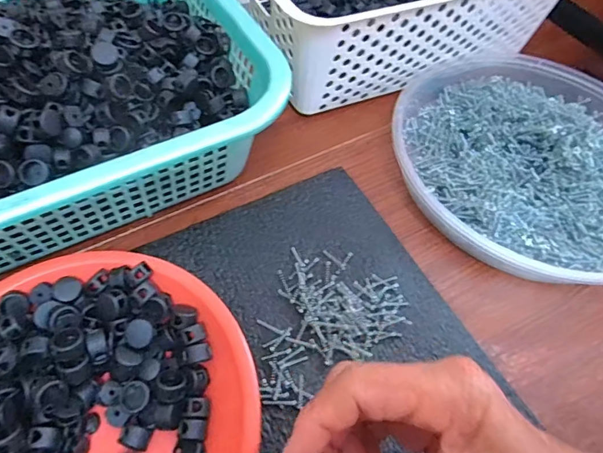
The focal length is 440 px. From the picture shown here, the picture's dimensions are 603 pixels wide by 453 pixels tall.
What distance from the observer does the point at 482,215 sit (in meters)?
0.346

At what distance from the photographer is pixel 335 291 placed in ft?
1.040

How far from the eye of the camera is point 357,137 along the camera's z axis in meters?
0.413

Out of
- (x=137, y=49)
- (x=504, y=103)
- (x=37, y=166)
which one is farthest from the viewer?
(x=504, y=103)

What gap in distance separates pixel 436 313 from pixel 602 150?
0.213 m

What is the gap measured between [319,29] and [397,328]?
22.3cm

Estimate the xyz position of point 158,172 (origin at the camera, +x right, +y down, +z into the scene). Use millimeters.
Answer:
(-96, -36, 289)

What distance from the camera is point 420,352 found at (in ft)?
1.008

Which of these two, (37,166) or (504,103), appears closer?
(37,166)

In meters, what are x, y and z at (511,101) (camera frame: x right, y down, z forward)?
(0.183, -0.110, 0.396)

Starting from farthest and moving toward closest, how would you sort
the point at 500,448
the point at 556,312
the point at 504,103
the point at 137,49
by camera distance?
the point at 504,103 → the point at 556,312 → the point at 137,49 → the point at 500,448

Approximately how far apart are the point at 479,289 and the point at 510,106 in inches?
6.50

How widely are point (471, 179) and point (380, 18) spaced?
14.8 cm

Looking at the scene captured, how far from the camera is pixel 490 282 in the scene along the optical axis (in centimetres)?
35.4

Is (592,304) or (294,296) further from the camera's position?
(592,304)

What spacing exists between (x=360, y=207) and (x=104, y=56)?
0.218 metres

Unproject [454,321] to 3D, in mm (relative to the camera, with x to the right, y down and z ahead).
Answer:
(105, 64, 322)

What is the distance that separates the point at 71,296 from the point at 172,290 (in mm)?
62

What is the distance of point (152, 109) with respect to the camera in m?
0.301

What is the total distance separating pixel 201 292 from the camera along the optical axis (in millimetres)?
285

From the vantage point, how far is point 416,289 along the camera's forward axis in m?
0.331

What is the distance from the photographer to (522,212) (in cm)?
36.2

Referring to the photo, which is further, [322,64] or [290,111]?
[290,111]
